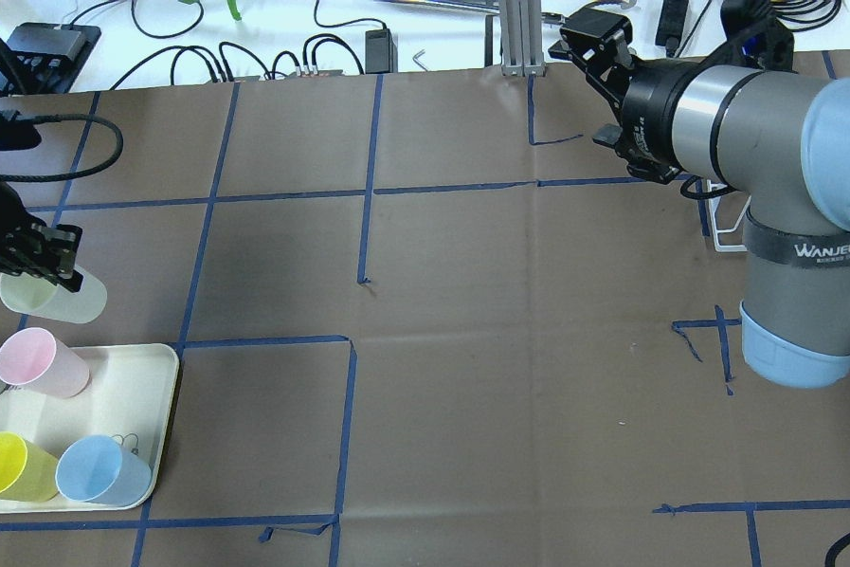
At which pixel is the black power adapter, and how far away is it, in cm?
(381, 51), 119.7 cm
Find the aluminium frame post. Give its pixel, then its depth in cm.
(522, 57), 103.7 cm
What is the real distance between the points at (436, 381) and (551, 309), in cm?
18.2
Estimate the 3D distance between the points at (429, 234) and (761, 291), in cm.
61.1
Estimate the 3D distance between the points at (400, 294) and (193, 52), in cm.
70.3
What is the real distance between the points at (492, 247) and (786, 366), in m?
0.566
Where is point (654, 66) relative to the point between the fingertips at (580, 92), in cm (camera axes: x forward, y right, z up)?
-12.3, 4.3, -2.7
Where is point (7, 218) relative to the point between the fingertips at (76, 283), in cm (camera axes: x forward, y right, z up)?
-13.0, 2.5, 4.8
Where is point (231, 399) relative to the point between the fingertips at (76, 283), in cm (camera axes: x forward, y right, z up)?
14.3, 10.8, -13.9
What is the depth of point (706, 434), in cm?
81.5
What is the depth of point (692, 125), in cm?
43.4
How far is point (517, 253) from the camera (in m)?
0.937
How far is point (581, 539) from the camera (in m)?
0.770
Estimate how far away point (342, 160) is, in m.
1.026
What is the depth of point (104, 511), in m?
0.807
